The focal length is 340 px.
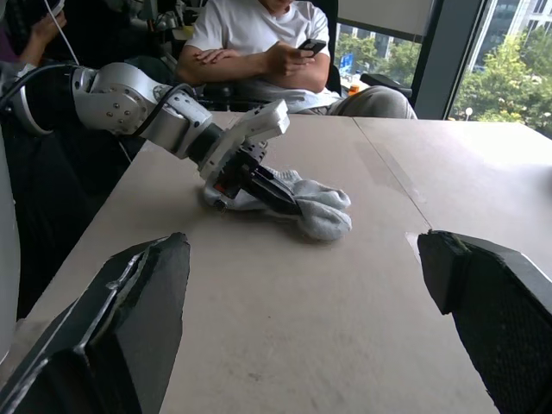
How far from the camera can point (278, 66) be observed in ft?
3.021

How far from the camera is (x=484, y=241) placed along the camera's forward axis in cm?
8.3

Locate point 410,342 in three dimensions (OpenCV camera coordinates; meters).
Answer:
(0.103, 0.105, 0.257)

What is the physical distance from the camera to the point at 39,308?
0.276 metres

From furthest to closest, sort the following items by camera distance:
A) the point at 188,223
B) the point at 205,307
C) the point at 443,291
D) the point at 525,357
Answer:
the point at 188,223
the point at 205,307
the point at 443,291
the point at 525,357

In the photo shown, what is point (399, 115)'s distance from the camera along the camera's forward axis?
820 millimetres

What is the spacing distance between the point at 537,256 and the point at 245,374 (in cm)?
31.7

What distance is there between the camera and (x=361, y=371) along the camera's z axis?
24.0 centimetres

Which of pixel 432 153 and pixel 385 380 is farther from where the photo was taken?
pixel 432 153

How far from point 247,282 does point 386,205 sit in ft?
0.704

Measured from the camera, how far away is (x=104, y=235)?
0.362 meters

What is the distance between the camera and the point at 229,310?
28.4cm

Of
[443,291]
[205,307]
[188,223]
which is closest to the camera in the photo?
[443,291]

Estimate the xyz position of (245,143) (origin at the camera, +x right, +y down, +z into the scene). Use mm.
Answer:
(-32, -64, 350)

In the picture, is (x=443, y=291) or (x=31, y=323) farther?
(x=31, y=323)

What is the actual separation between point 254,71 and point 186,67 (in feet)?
0.624

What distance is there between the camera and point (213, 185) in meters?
0.371

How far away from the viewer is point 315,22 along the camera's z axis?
1.016 m

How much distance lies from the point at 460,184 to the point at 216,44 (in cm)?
77.4

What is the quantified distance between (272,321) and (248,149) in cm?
17.5

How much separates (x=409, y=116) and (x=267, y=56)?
41.1 centimetres

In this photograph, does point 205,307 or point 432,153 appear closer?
point 205,307

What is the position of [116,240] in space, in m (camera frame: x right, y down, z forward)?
(-0.170, 0.037, 0.356)
